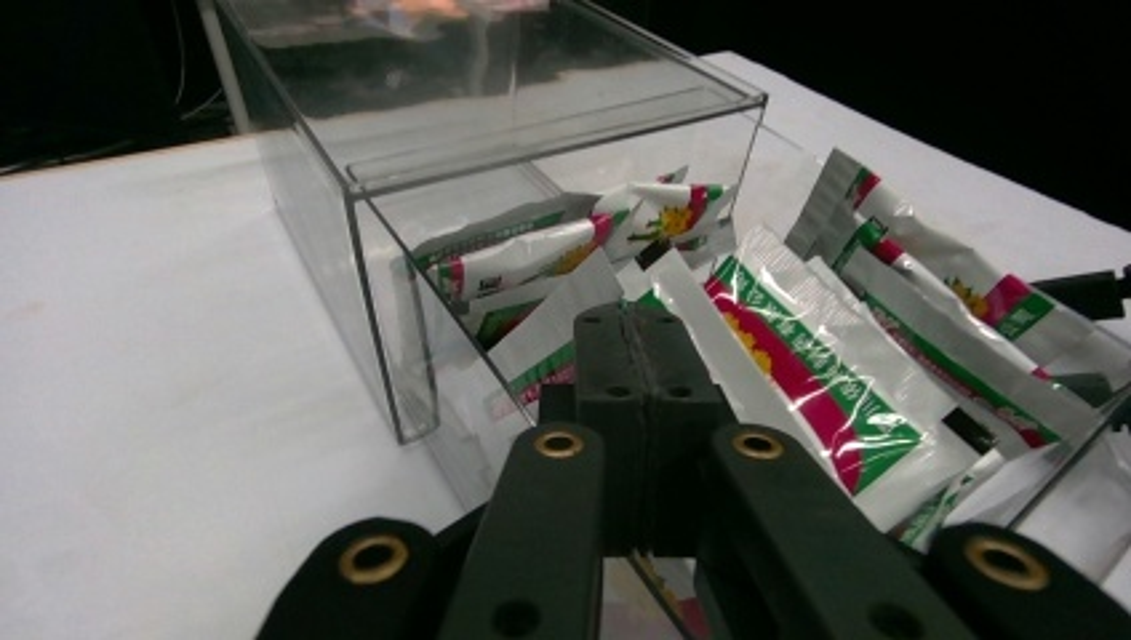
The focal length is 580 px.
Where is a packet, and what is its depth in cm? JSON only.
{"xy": [817, 380], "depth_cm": 13.3}
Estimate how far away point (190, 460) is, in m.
0.208
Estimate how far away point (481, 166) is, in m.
0.161
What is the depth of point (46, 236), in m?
0.290
